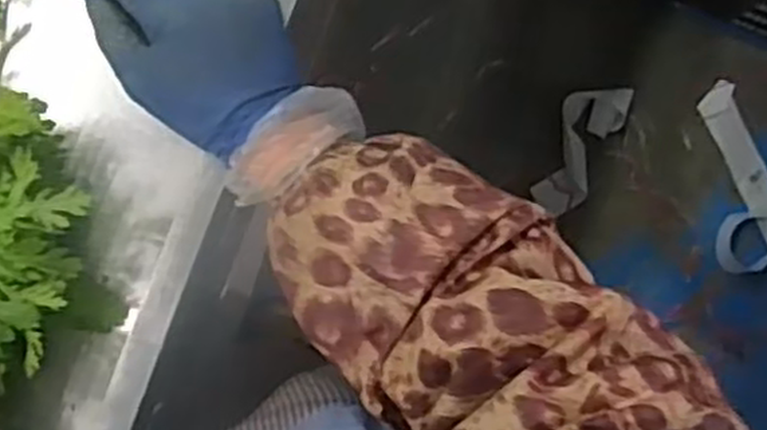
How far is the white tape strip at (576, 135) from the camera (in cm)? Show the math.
Edge pixels: (603, 89), (556, 218)
Physical size ≈ 21.6 cm
Size in the image = √((603 - 556)² + (218 - 89)²) = 137 px
Focal length ≈ 870 px
Depth = focal length · physical size / size in the image = 870 · 21.6 / 137 = 137.2 cm
